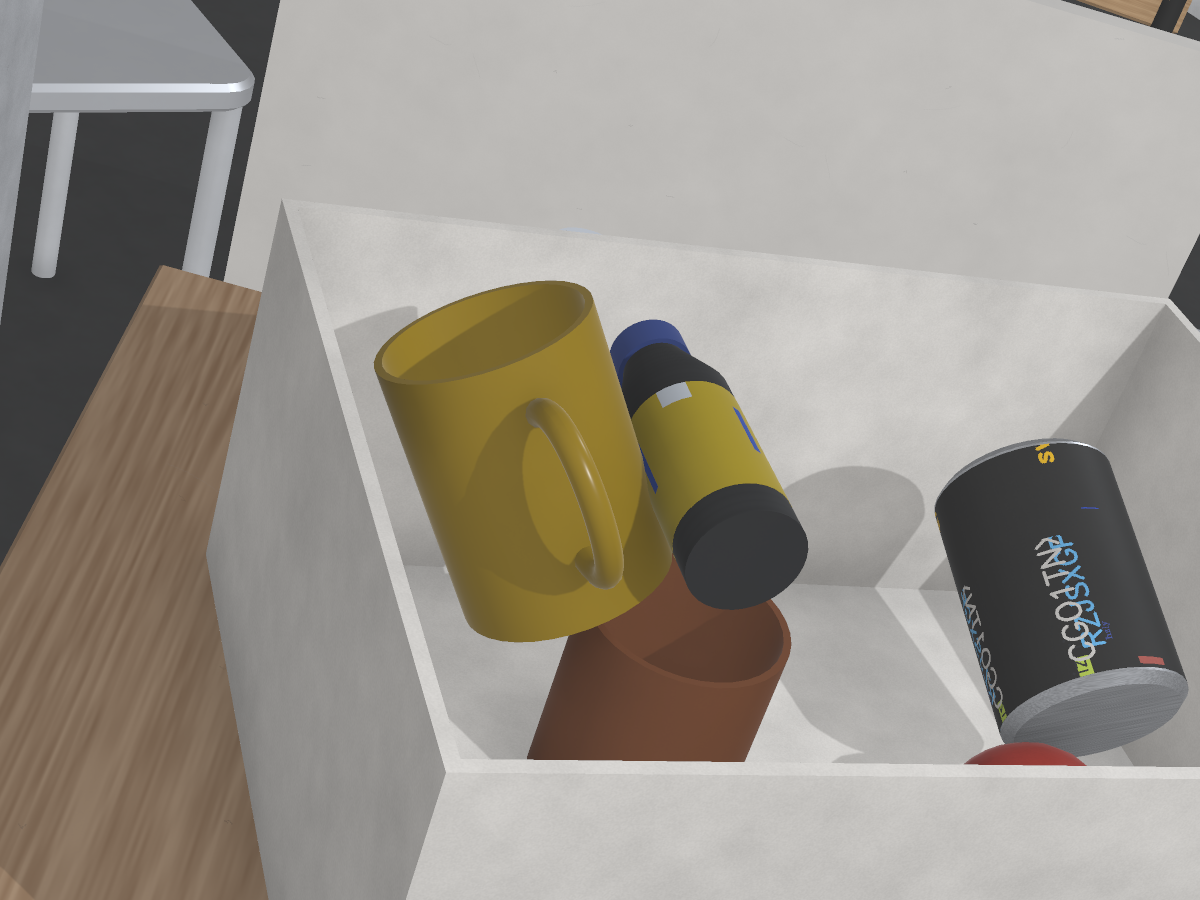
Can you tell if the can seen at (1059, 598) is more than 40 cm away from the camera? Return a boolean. true
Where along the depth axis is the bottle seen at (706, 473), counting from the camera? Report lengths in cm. Depth: 71.1 cm.
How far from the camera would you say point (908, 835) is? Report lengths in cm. Looks like 60.1 cm.
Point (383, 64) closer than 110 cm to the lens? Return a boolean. false
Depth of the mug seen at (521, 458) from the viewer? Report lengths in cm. Depth: 69.6 cm.
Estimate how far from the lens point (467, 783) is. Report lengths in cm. Point (467, 783) sits about 53.9 cm away.
